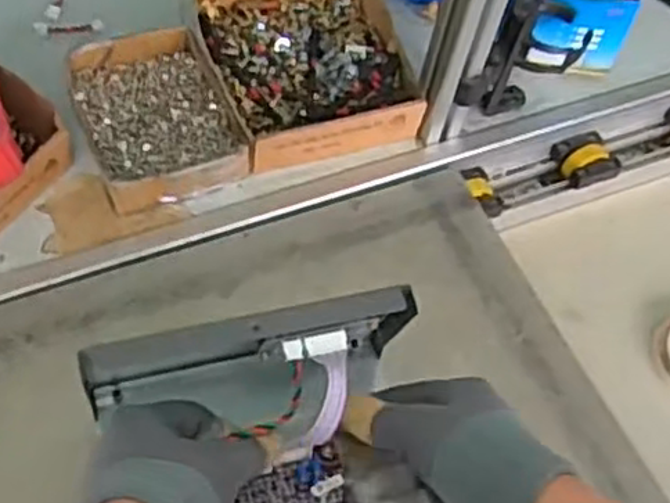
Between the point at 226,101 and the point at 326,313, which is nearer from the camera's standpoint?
the point at 326,313

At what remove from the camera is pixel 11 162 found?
72.1 cm

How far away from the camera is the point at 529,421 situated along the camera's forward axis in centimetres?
76.8

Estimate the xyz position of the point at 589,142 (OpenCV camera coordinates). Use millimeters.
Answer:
(268, -117, 967)

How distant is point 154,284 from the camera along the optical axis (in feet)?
2.519

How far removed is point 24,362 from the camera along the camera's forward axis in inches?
28.31

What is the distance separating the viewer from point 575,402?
0.769m

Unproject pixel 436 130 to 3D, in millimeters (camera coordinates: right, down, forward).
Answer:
(99, -118, 877)

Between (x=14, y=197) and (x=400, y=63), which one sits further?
(x=400, y=63)

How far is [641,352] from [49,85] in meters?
0.631

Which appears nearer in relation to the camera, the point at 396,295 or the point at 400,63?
the point at 396,295

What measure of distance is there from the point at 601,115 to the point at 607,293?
0.197 m

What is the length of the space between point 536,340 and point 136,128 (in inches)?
16.46

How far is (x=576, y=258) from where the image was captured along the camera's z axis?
932 millimetres

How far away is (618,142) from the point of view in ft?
3.237

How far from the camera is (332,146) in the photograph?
85.3 cm

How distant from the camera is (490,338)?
2.653 feet

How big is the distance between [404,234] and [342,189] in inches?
3.35

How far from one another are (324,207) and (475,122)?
18.9 cm

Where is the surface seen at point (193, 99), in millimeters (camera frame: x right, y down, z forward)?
(-141, -152, 871)

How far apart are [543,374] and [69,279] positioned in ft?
1.376

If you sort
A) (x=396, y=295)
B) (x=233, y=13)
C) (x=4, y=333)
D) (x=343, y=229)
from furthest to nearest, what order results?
(x=233, y=13) > (x=343, y=229) > (x=4, y=333) > (x=396, y=295)

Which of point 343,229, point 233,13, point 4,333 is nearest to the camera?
point 4,333
